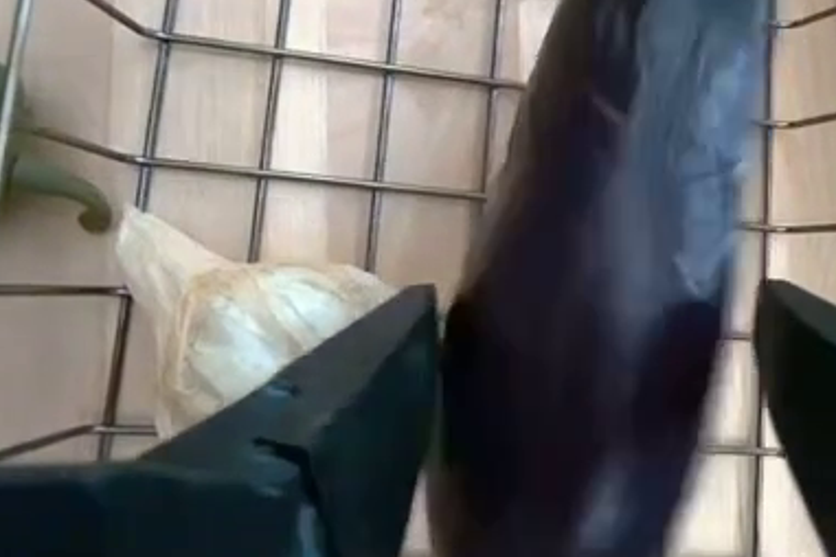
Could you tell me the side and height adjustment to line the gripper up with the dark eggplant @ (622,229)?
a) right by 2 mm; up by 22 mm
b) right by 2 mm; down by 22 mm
a)
